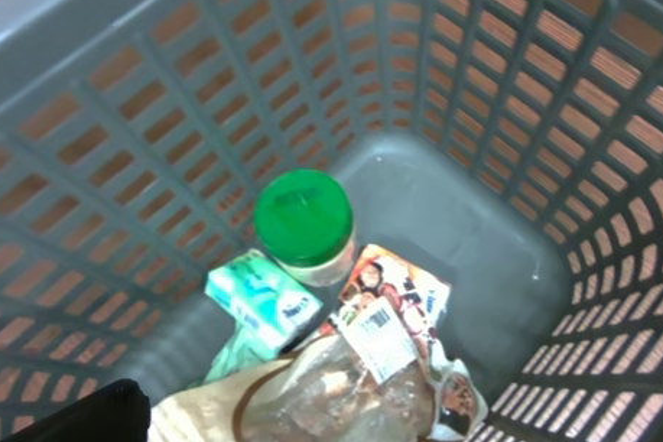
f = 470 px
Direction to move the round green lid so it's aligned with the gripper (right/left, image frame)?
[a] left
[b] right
[b] right
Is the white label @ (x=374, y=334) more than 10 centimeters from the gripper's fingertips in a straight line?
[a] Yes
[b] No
[a] Yes
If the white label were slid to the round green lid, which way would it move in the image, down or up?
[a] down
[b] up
[b] up
